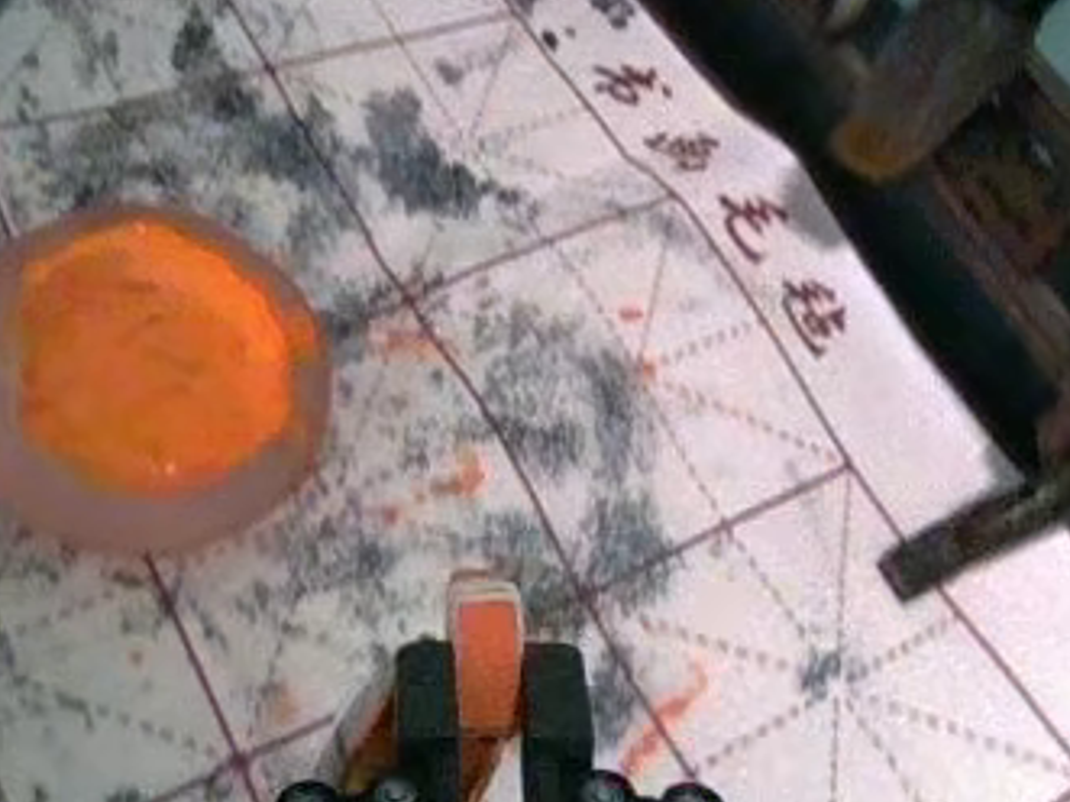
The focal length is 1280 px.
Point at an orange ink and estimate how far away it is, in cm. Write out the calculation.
Location: (160, 354)
Edge pixels: (24, 357), (299, 357)
Span in pixels = 299 - 24 = 275 px
Actual span ≈ 7.0 cm
Distance from the camera = focal length * actual span / span in pixels = 1280 * 7.0 / 275 = 32.6 cm
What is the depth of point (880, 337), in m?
0.402
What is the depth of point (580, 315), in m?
0.378
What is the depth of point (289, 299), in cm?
34.8
